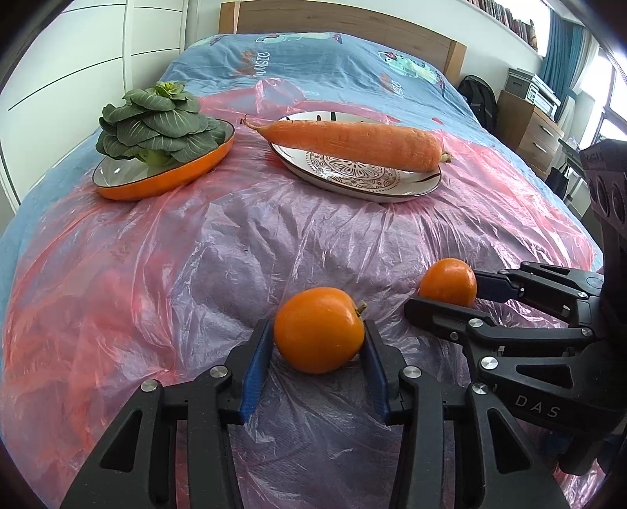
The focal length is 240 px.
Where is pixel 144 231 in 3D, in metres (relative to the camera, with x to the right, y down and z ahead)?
(-0.113, -0.022, 0.130)

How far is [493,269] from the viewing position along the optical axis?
15.2 centimetres

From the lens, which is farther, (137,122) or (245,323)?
(137,122)

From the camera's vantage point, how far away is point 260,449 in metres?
0.07

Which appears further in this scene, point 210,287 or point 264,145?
point 264,145

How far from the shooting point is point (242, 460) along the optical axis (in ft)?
0.23

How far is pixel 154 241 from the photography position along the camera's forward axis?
12.5cm

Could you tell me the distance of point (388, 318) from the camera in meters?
0.13

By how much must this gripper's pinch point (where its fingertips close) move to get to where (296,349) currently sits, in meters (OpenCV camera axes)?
(-0.007, 0.000, -0.037)

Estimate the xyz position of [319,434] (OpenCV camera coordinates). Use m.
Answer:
(0.002, 0.072, 0.084)

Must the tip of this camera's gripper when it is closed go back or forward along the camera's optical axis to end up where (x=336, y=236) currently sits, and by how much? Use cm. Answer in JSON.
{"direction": "forward", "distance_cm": 2.3}

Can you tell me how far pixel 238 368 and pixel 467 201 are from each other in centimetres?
25.8

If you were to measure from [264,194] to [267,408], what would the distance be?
140mm

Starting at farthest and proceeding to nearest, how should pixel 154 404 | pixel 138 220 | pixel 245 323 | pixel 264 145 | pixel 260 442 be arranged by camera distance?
pixel 264 145, pixel 138 220, pixel 245 323, pixel 260 442, pixel 154 404

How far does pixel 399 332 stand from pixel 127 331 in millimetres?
141

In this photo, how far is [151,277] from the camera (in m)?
0.11

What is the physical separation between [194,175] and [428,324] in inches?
8.26

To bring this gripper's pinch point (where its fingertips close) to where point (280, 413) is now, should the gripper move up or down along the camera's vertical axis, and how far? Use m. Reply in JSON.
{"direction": "down", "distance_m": 0.029}

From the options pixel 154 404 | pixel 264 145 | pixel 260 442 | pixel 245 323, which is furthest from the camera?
pixel 264 145

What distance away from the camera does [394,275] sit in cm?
14.1

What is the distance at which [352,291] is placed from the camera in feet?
0.43

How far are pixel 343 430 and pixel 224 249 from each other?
0.11m

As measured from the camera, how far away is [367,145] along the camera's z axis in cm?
20.1

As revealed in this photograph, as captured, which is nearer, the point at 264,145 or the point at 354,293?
the point at 354,293

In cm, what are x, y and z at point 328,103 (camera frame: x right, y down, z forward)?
(2.3, -25.3, 31.8)

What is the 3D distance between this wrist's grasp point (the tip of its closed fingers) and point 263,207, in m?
0.09
